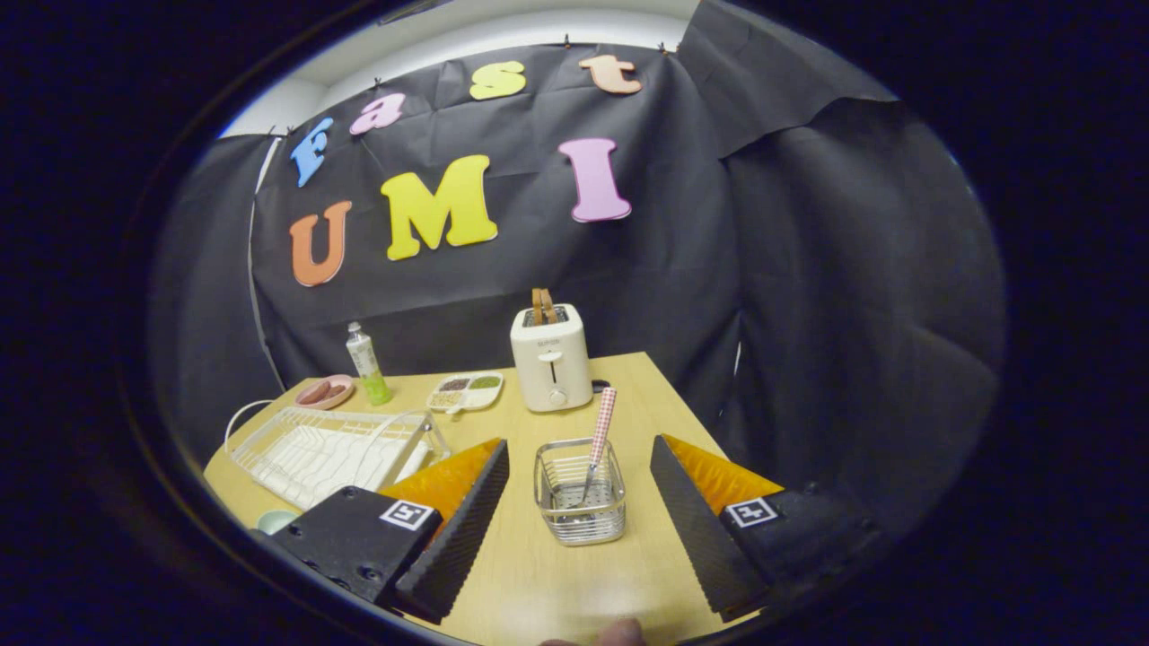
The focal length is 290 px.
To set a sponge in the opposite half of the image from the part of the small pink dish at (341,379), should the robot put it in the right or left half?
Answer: right
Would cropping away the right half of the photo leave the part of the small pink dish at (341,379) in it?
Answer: yes
